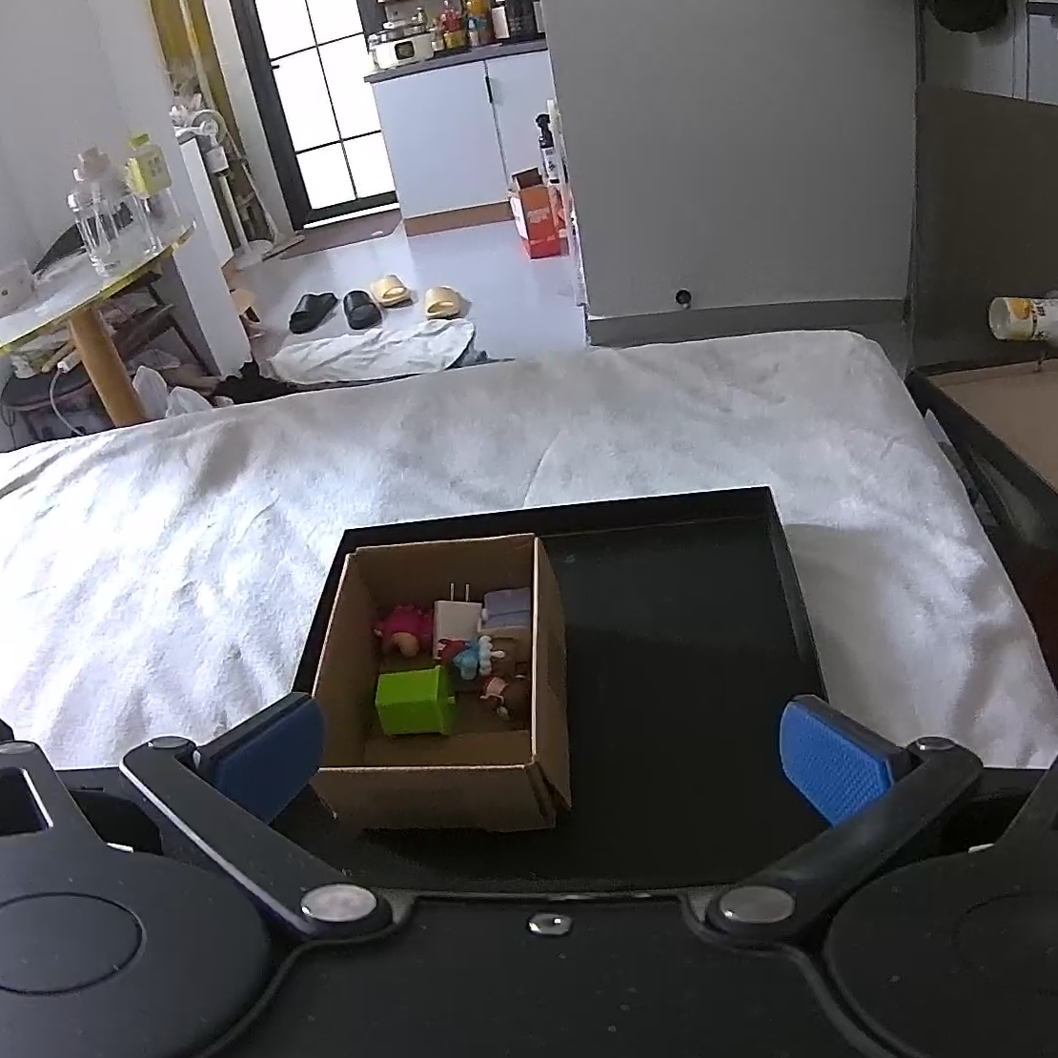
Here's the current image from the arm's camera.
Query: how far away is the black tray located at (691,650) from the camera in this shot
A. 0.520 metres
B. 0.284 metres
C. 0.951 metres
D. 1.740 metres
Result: A
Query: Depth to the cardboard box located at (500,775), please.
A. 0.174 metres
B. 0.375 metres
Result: B
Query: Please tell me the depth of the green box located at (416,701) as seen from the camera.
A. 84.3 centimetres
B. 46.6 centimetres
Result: B
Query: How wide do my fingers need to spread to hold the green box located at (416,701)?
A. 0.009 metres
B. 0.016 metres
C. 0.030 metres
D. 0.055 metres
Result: D
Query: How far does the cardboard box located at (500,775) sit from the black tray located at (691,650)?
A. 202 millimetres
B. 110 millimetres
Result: A
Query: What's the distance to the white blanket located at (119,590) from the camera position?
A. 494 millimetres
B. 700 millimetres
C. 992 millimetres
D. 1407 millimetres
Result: B
